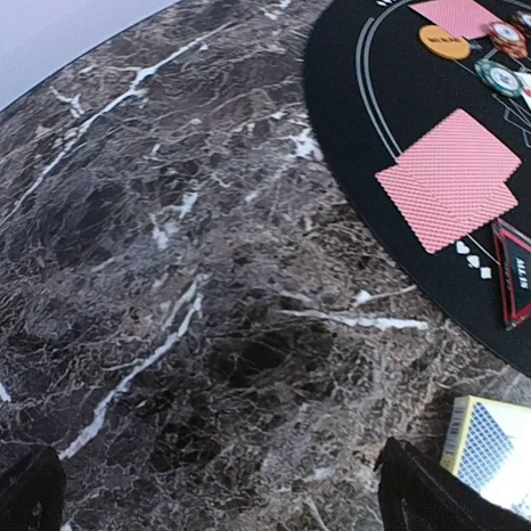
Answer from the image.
Seen from the wrist camera, the orange disc at (448, 47) sits off the gripper axis vertically, at 15.6 cm up.
From the fingertips, the distance to the green chip comes to 35.7 cm.
The side offset from the fingertips to the orange disc at (448, 47) works out to 20.7 cm to the right.
The gripper's remaining advance to be level with the orange disc at (448, 47) is 26.2 cm.
